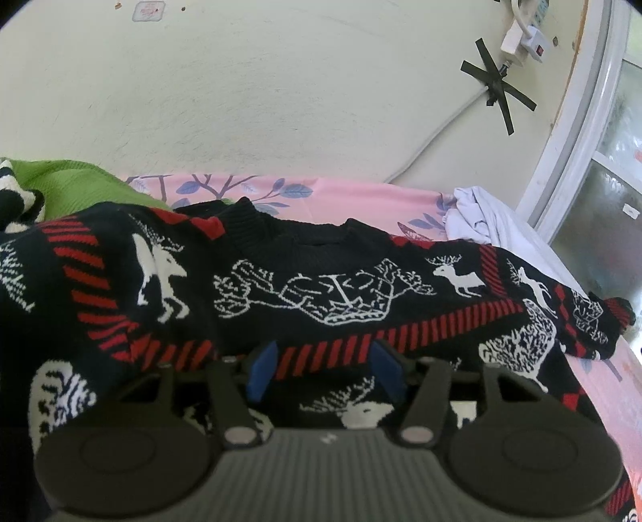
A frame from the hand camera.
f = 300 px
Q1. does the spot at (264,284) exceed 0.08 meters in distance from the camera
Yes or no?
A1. yes

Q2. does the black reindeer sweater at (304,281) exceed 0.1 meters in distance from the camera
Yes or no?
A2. yes

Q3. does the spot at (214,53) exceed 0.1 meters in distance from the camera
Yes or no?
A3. yes

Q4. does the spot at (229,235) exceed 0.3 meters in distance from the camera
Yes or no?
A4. no

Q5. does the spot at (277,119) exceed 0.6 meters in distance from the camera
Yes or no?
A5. no

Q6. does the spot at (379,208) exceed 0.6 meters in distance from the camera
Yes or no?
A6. no

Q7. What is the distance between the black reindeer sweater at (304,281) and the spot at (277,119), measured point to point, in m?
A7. 0.223 meters

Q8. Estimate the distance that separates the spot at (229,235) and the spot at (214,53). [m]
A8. 0.215 meters

